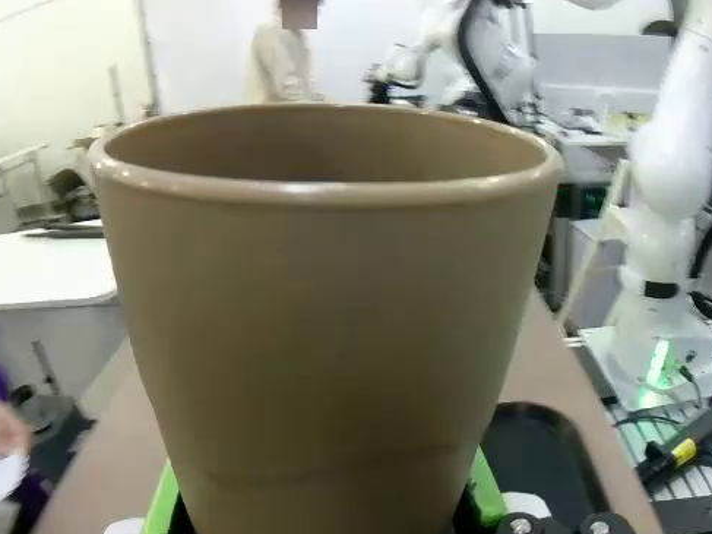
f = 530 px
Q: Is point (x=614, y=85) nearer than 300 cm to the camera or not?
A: yes
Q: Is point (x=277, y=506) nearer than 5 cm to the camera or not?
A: no
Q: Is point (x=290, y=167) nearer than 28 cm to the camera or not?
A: yes
